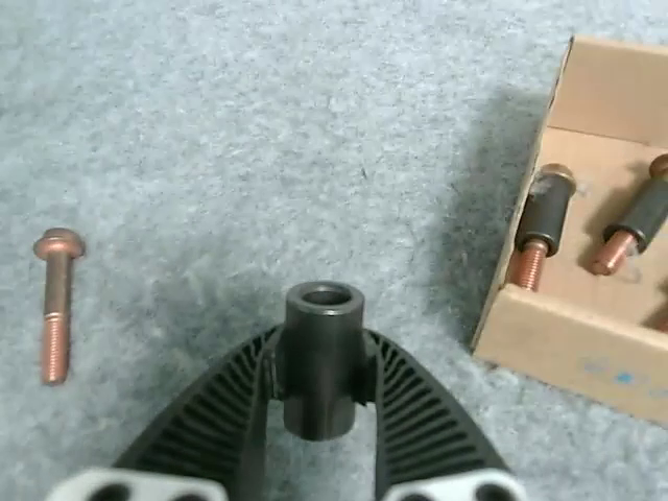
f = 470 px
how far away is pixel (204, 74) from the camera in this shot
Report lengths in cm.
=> 30.9
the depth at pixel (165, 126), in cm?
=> 28.1
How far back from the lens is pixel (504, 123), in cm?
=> 26.3
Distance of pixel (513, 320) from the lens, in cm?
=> 14.9
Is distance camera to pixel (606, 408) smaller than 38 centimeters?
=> yes
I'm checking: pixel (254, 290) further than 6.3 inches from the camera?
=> yes
